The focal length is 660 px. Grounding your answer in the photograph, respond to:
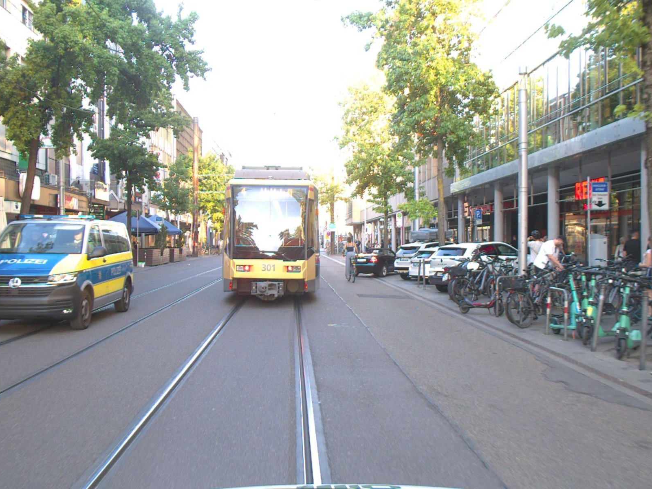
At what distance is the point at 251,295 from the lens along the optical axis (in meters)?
17.7

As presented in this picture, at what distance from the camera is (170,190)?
177 ft

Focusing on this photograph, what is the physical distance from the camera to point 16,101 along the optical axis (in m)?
21.4

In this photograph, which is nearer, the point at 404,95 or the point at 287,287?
the point at 287,287

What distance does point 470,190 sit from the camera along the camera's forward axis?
35061mm

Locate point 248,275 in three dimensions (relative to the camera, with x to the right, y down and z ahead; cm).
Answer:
(-180, 69, 1527)

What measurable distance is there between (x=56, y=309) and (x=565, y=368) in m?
8.14

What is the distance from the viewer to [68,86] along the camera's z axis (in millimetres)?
22346

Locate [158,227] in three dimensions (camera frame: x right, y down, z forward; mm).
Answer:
(-11138, -1107, 43500)

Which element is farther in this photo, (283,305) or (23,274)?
(283,305)

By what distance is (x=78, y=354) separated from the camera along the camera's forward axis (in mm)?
9187

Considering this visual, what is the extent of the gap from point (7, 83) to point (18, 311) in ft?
41.9

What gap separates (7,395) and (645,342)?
9160mm

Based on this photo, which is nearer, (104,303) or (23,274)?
(23,274)

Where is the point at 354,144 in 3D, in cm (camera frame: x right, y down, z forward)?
(171, -575, 3958)

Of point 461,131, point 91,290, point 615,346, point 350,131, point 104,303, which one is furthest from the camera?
point 350,131

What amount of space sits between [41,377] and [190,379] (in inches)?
67.0

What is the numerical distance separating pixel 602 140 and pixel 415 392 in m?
14.7

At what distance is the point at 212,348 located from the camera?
31.8 feet

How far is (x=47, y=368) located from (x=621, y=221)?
1123 inches

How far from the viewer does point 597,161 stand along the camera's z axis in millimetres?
21688

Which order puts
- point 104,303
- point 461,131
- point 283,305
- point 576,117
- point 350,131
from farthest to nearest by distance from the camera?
point 350,131 → point 461,131 → point 576,117 → point 283,305 → point 104,303

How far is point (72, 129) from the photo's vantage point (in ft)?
84.0
